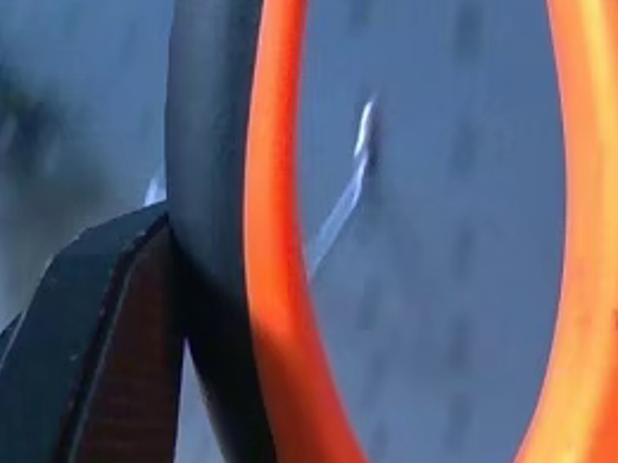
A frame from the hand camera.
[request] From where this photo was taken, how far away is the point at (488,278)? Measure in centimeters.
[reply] 18.7 centimeters
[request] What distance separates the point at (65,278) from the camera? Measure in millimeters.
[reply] 80 millimeters
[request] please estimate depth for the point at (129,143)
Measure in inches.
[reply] 9.6 inches
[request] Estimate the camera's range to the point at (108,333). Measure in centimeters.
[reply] 7.4 centimeters
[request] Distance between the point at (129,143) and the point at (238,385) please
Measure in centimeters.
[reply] 16.5 centimeters
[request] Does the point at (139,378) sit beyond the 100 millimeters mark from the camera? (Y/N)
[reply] N
